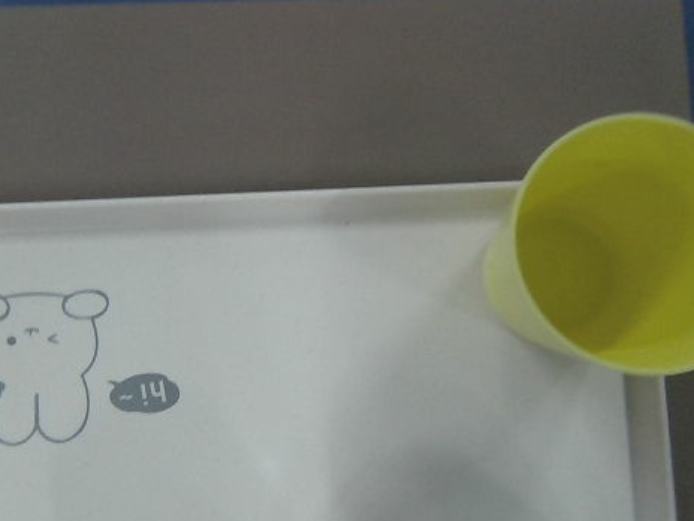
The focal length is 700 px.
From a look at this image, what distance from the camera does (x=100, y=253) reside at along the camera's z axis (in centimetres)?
28.6

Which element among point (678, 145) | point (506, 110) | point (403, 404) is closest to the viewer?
point (678, 145)

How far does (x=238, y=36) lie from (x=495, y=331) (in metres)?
0.165

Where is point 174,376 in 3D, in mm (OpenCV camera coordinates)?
(-71, 47, 279)

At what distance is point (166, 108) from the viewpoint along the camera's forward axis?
297 mm

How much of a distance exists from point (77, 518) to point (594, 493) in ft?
0.678

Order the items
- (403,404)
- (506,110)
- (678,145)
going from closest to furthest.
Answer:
1. (678,145)
2. (403,404)
3. (506,110)

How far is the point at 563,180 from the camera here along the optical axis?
0.254m

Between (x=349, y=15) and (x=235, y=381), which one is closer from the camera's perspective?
(x=235, y=381)

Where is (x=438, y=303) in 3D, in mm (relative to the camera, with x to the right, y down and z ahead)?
(37, 17, 284)

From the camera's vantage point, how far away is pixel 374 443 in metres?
0.276

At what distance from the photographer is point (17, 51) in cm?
30.0

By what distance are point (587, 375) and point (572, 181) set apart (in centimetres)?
7.9

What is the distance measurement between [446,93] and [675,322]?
130mm

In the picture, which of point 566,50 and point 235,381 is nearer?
point 235,381

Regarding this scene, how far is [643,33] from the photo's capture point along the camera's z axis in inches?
12.04

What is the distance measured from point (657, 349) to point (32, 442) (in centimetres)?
23.7

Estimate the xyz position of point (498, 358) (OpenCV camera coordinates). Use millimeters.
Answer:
(61, 39, 282)

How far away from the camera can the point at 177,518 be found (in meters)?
0.271

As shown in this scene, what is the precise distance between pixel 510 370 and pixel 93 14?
0.764ft

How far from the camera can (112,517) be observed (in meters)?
0.270

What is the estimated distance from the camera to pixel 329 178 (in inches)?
11.55
